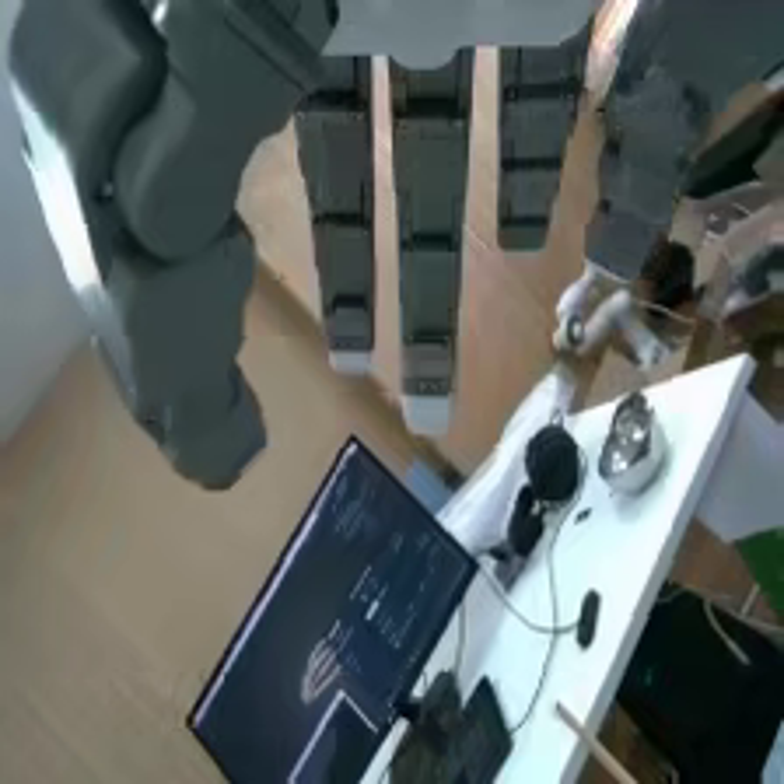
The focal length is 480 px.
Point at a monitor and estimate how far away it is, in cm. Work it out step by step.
Location: (344, 614)
Endpoints: (259, 590), (414, 679)
Apparent span = sqrt((414 - 259)**2 + (679 - 590)**2) = 179 px
Real span ~ 33.1 cm
Distance = focal length * real span / apparent span = 480 * 33.1 / 179 = 88.8 cm
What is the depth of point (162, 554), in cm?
249.4
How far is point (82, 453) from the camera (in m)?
2.52
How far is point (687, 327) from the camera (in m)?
2.61
